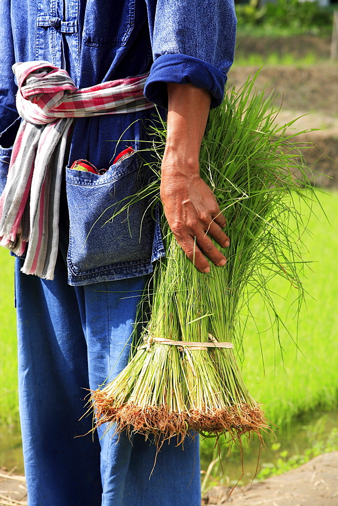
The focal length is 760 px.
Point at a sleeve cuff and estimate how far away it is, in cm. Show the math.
Location: (183, 76)
Edges: (148, 77), (226, 78)
Size in pixels = √((226 - 148)² + (78 - 77)²) = 78 px
True size ≈ 11.9 cm
Depth = focal length · true size / size in pixels = 760 · 11.9 / 78 = 115.9 cm
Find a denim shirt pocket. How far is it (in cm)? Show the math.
Location: (99, 223)
Edges: (102, 270), (115, 163)
Size in pixels = √((115 - 102)² + (270 - 163)²) = 108 px
True size ≈ 17.9 cm
Depth = focal length · true size / size in pixels = 760 · 17.9 / 108 = 126.0 cm
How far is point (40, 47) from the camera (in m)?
1.325
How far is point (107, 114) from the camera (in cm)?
127.0
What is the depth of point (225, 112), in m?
1.268
